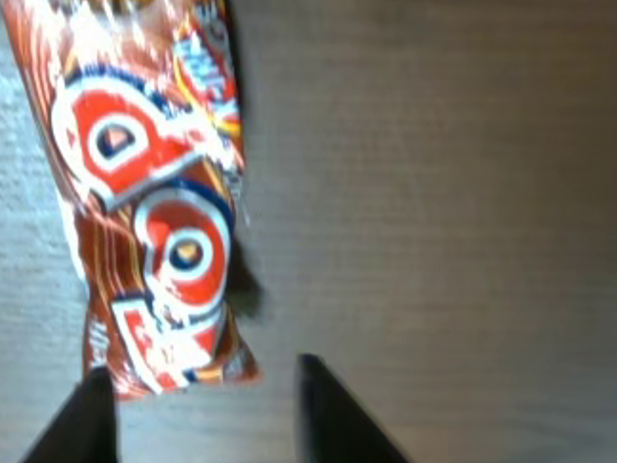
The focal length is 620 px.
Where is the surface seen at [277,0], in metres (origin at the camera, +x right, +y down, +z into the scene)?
(-0.007, -0.051, 0.134)

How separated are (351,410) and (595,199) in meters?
0.136

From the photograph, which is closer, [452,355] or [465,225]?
[465,225]

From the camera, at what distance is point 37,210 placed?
0.503 ft

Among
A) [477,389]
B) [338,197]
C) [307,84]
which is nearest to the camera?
[307,84]

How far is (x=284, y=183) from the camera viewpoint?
0.537ft

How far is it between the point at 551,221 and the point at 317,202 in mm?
69

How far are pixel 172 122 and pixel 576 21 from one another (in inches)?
3.90

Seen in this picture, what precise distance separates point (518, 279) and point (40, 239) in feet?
0.467

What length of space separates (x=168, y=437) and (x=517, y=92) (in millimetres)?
159

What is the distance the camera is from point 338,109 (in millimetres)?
154

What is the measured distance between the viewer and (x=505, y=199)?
0.182m

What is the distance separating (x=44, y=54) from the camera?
0.344ft

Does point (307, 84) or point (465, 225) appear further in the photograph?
point (465, 225)

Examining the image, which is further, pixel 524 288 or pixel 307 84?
pixel 524 288

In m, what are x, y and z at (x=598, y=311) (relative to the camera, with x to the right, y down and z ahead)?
(0.091, 0.025, 0.219)

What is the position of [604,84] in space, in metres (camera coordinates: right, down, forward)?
(0.072, -0.037, 0.165)

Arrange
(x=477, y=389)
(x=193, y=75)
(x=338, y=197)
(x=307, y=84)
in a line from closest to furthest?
1. (x=193, y=75)
2. (x=307, y=84)
3. (x=338, y=197)
4. (x=477, y=389)

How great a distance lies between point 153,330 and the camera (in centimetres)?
13.3

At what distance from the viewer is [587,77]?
163mm

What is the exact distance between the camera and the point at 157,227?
12.4 cm

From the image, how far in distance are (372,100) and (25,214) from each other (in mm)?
94

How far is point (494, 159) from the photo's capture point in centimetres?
17.3
